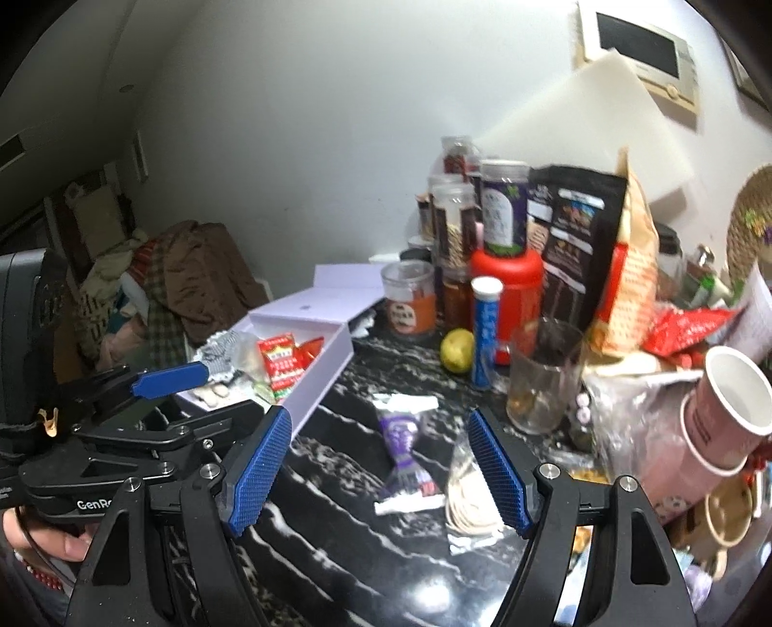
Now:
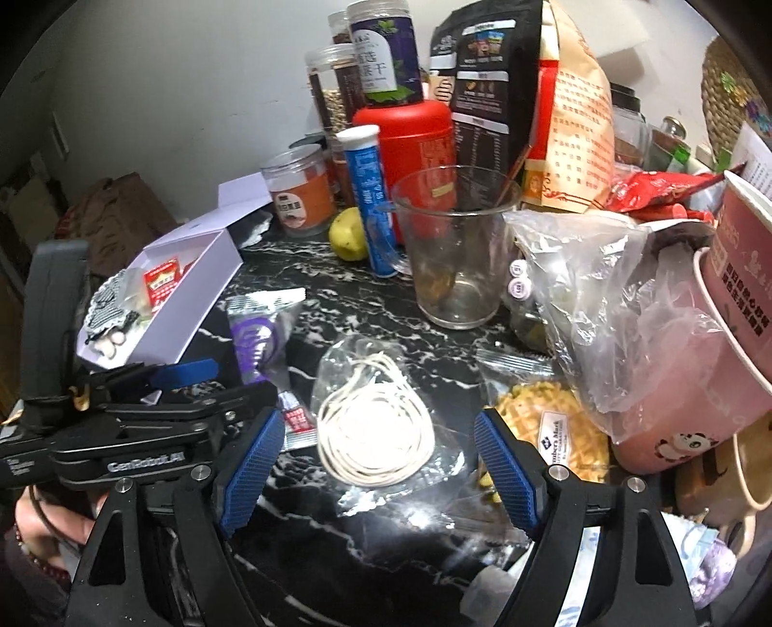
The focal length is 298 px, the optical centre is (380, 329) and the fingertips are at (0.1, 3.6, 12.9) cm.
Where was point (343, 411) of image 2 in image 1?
[465, 485]
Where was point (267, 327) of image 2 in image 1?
[414, 424]
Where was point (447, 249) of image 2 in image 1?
[540, 384]
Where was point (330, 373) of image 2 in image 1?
[458, 462]
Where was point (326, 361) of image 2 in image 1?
[456, 454]
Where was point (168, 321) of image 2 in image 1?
[300, 397]
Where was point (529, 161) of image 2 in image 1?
[597, 322]
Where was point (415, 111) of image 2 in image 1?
[521, 265]
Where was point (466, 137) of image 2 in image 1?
[552, 285]
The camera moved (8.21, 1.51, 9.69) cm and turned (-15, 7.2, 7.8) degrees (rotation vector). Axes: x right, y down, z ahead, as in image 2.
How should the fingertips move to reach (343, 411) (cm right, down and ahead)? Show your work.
Match in image 1: (465, 485)
Lens distortion: too large to triangulate
Estimated depth ≈ 18.0 cm
Right of the camera ≈ -2.3 cm
Down from the camera ≈ 5.1 cm
From the fingertips = (right, down, depth) - fingertips = (-2.3, 5.1, 18.0) - (0.1, 3.6, 12.9) = (-2.4, 1.5, 5.1) cm
Between the fingers? no
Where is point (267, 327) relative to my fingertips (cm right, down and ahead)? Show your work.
Match in image 1: (414, 424)
Lens distortion: too large to triangulate
Estimated depth ≈ 19.5 cm
Right of the camera ≈ -7.8 cm
Down from the camera ≈ -0.2 cm
From the fingertips = (right, down, depth) - fingertips = (-7.8, -0.2, 19.5) - (0.1, 3.6, 12.9) = (-7.9, -3.8, 6.6) cm
Between the fingers? no
